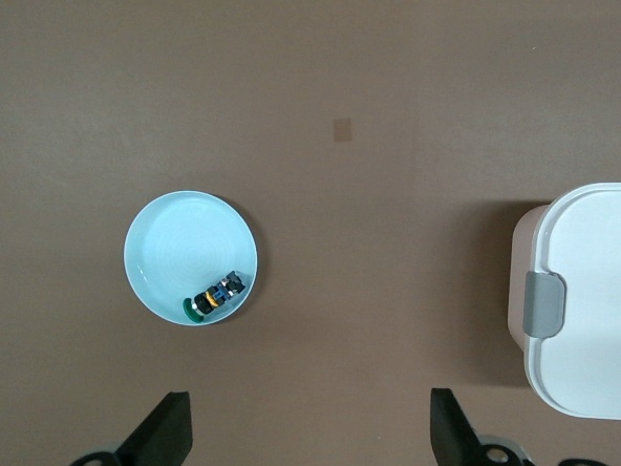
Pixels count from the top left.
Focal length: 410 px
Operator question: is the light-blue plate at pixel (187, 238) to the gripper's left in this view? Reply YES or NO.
YES.

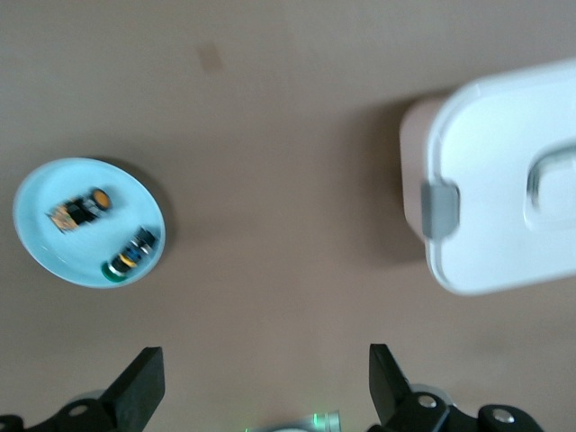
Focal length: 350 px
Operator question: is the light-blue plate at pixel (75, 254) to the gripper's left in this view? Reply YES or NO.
YES.

